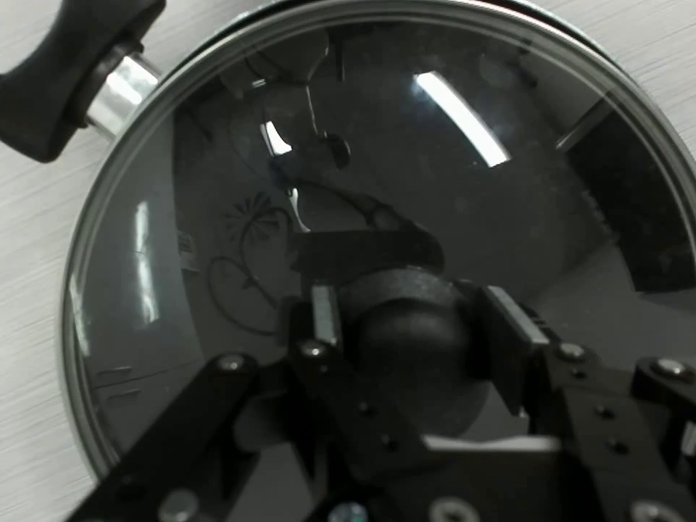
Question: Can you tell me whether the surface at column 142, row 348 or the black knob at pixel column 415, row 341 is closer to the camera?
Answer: black knob at pixel column 415, row 341

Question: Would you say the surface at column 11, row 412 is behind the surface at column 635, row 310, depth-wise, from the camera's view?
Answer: yes

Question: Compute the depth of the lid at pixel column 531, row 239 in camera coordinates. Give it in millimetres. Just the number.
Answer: 212

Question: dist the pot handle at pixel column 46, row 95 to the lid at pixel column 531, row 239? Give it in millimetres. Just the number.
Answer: 192

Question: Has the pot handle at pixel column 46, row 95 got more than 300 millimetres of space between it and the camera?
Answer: no

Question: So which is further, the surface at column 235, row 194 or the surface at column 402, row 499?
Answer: surface at column 235, row 194

